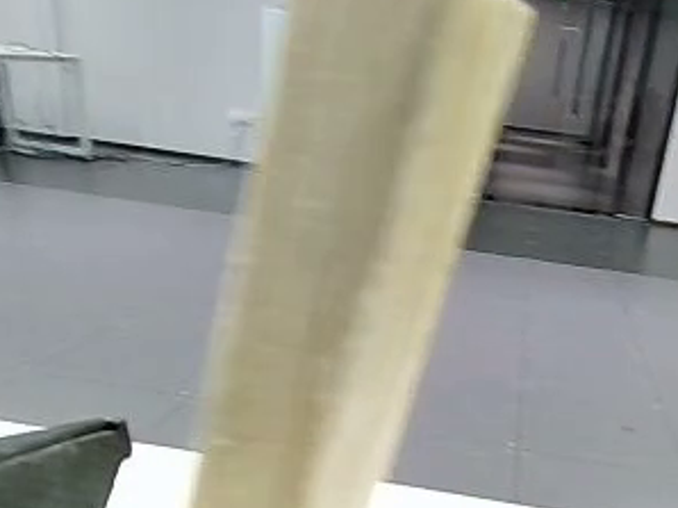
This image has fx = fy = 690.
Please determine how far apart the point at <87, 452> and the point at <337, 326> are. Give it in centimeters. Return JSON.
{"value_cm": 3.4}
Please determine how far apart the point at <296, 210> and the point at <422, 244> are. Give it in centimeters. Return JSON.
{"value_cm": 1.9}
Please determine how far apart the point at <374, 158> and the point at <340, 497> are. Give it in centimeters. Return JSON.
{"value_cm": 5.0}
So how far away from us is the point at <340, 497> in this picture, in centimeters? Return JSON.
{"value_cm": 10.1}
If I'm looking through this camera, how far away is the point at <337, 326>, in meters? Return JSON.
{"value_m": 0.090}
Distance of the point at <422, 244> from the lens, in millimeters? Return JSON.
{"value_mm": 97}
